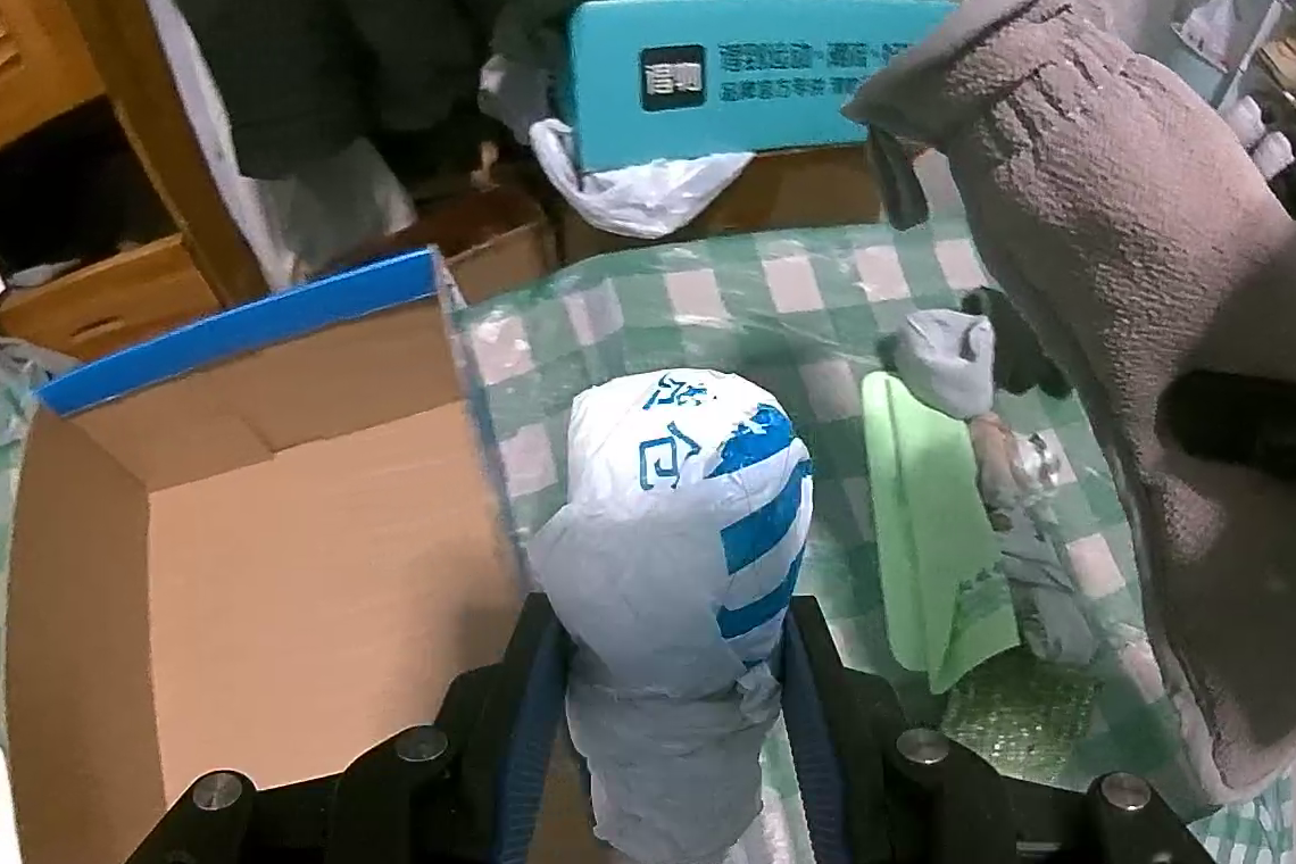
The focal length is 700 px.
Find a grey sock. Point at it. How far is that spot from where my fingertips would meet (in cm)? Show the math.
Where the fingertips would meet: at (665, 612), depth ≈ 13.1 cm
Grey sock: at (948, 358), depth ≈ 34.3 cm
Ahead = object depth - fingertip depth = 34.3 - 13.1 = 21.2 cm
Right of the fingertips ≈ 14.8 cm
Down from the fingertips ≈ -7.3 cm
Distance = sqrt(ahead^2 + right^2 + down^2) = sqrt(21.2^2 + 14.8^2 + (-7.3)^2) = 26.9 cm
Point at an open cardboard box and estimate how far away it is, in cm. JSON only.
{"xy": [239, 575], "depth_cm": 31.0}
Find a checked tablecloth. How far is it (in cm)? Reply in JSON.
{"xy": [783, 279], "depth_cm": 40.0}
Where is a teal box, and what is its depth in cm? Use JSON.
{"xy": [738, 74], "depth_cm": 49.2}
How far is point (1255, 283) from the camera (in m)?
0.096
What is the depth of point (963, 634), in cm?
28.7
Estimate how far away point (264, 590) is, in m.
0.307
